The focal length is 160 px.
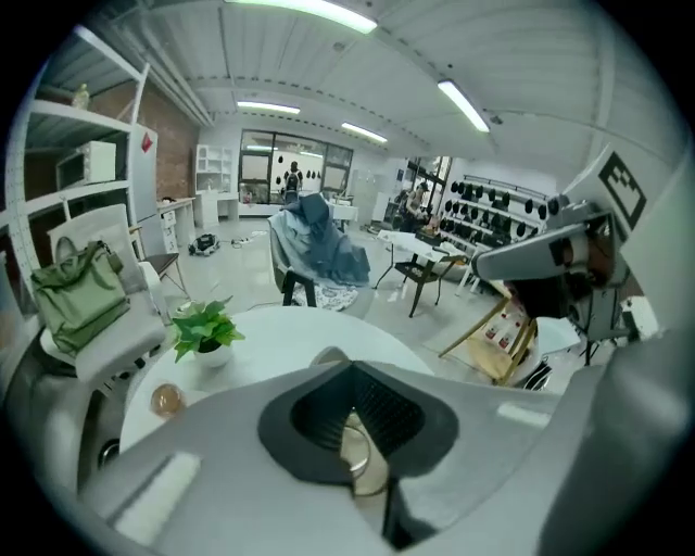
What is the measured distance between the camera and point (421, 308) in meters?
1.671

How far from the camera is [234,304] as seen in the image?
1.174 metres

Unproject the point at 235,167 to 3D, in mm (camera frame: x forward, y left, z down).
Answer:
(3194, 2888, -2847)

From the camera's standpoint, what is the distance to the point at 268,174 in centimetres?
386.2

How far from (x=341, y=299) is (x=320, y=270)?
0.216m

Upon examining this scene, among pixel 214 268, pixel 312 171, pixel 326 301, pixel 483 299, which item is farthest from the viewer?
pixel 312 171

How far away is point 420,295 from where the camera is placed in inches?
74.99

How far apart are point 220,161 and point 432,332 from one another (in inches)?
205.32

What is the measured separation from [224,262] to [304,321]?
2034mm

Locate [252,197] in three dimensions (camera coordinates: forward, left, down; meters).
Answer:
(3.952, 2.714, -2.330)

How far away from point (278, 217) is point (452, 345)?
1351mm

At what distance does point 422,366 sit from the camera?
26.7 centimetres

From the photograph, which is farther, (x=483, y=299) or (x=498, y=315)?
(x=483, y=299)

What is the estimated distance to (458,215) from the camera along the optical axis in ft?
9.327

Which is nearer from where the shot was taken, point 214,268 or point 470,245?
point 214,268

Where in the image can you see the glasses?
(357, 450)

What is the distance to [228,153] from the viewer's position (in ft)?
9.472

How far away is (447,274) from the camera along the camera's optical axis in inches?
95.34
